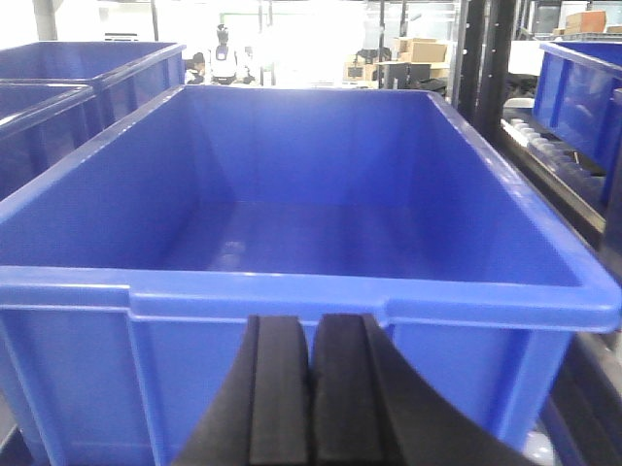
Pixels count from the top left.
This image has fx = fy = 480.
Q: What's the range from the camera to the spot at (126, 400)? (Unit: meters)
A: approx. 0.269 m
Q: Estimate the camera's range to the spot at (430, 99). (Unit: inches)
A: approx. 23.8 in
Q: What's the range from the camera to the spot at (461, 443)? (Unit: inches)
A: approx. 2.7 in
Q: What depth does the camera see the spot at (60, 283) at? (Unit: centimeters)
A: approx. 22.7 cm
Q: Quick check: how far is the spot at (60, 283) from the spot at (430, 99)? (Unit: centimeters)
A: approx. 49.6 cm
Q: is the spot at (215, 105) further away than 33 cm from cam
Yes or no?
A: yes
